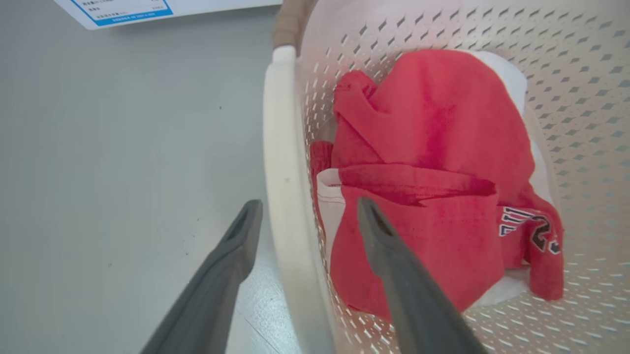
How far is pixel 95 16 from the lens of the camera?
0.634 ft
